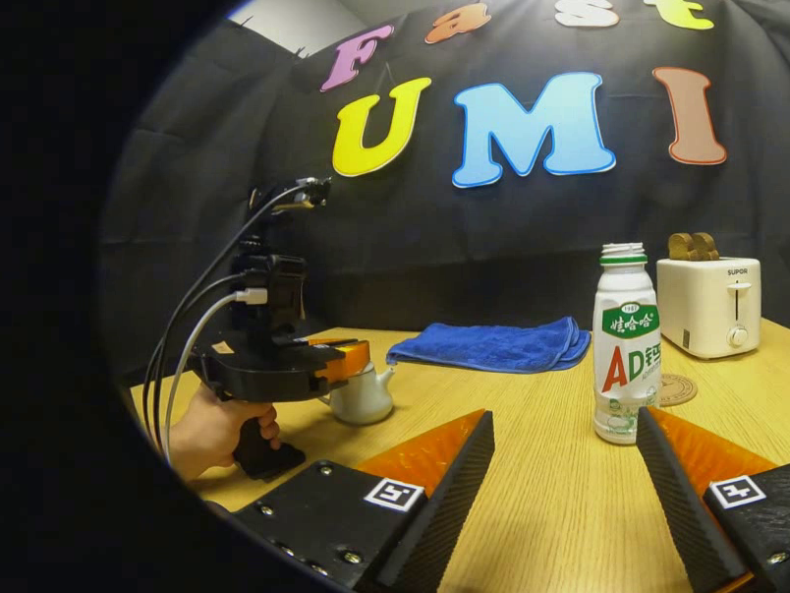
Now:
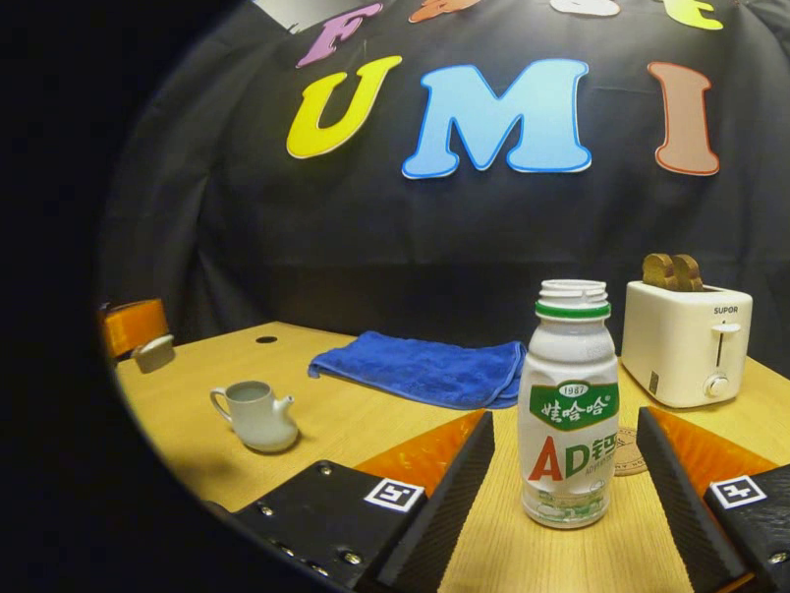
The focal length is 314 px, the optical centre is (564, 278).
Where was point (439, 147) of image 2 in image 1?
[483, 158]
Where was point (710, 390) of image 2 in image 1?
[733, 341]
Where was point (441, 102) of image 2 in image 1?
[477, 119]
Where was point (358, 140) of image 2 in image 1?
[405, 156]
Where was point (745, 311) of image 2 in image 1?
[754, 272]
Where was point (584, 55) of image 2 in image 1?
[595, 66]
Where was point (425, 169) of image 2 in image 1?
[474, 179]
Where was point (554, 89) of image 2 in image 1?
[575, 101]
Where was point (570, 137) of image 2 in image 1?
[595, 141]
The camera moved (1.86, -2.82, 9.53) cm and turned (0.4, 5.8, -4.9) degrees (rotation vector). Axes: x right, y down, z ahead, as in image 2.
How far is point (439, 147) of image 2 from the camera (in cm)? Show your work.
Match in image 1: (483, 158)
Lens distortion: too large to triangulate
Estimated depth ~ 49.1 cm
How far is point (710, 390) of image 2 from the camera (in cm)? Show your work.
Match in image 1: (733, 341)
Lens distortion: too large to triangulate
Estimated depth ~ 32.3 cm
